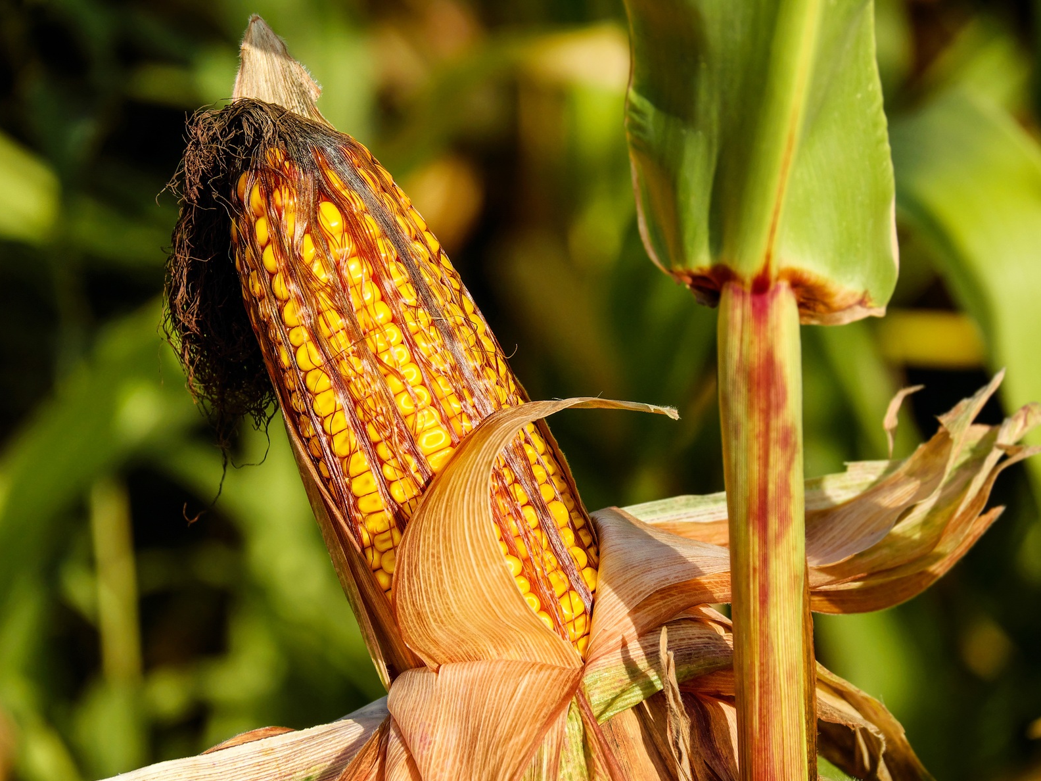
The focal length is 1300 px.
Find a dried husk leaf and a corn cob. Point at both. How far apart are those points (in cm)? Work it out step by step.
Dried husk leaf: pixel (472, 559), depth ≈ 32.8 cm
Corn cob: pixel (393, 369), depth ≈ 34.7 cm
Gap across the image ≈ 5.3 cm
Depth gap = 34.7 - 32.8 = 1.9 cm
Total distance = sqrt(gap across the image^2 + depth gap^2) = sqrt(5.3^2 + 1.9^2) = 5.6 cm
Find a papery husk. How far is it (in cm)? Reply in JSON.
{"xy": [886, 511], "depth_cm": 37.0}
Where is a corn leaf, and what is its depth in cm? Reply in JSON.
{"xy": [1018, 306], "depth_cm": 54.3}
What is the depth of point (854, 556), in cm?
36.1
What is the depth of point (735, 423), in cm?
29.9
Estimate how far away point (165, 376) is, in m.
0.707
